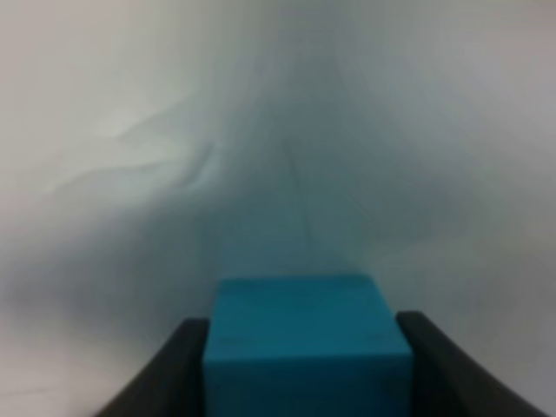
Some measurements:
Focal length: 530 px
Operator: Along the viewing direction, how far away is pixel (173, 198)? Measure in metres.
Robot: 0.127 metres.
Operator: Based on this photo, what's the distance between pixel (1, 299) and the loose blue cube at (306, 340)? Measure in metres.
Robot: 0.077 metres.
Operator: Distance of pixel (440, 309) relative to pixel (538, 78)? Measure in metres.
Robot: 0.062 metres.
